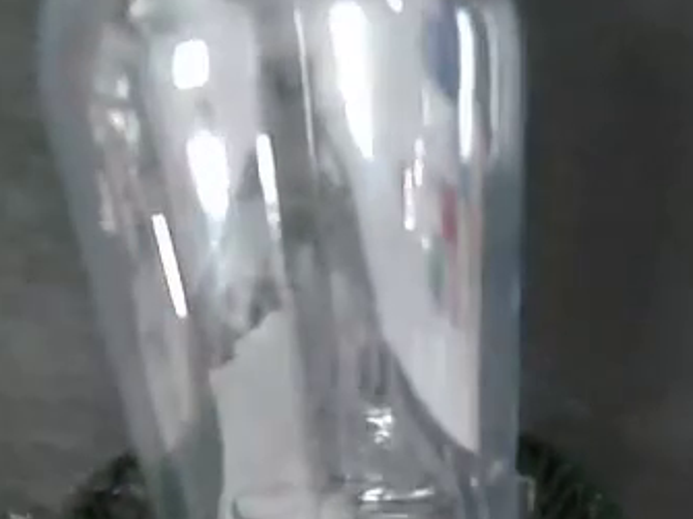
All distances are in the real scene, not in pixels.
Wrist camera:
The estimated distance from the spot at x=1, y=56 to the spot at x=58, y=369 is 43 mm.
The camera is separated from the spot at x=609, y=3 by 114 mm.
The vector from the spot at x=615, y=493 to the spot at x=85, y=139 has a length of 91 mm.
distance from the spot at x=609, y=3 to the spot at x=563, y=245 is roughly 31 mm
